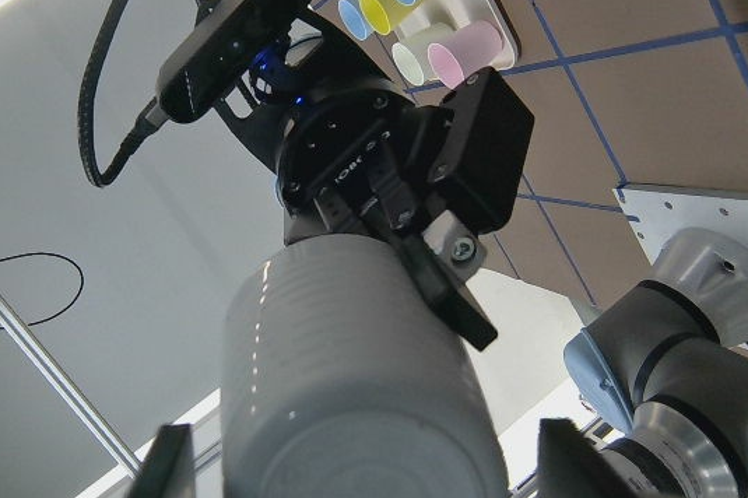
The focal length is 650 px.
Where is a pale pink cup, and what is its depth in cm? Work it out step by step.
Pixel: (456, 56)
Edges: (435, 71), (496, 29)
Size in the image = √((496 - 435)² + (71 - 29)²) = 74 px
Physical size ≈ 9.9 cm
Depth = focal length · physical size / size in the image = 650 · 9.9 / 74 = 87.0 cm
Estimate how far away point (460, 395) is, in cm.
14.2
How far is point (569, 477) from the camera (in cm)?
12.9
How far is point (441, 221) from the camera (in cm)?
20.4
